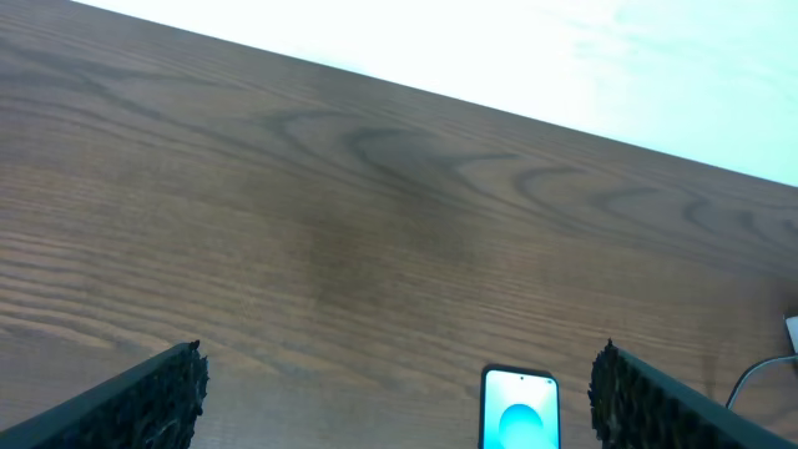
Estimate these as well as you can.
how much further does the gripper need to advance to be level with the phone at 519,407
190 mm

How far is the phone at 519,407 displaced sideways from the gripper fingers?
right: 108 mm

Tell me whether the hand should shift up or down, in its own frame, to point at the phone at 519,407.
down

